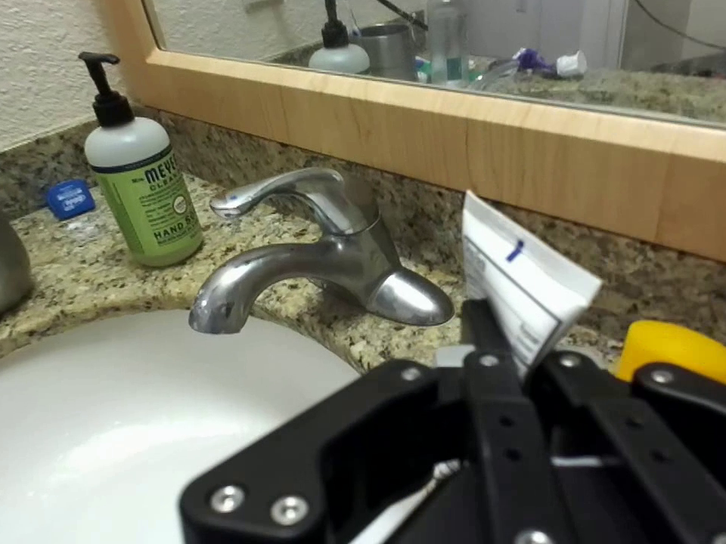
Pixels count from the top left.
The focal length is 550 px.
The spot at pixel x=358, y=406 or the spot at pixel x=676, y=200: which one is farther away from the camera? The spot at pixel x=676, y=200.
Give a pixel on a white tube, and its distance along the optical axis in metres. x=528, y=276, 0.141m
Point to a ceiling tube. I don't see a ceiling tube.
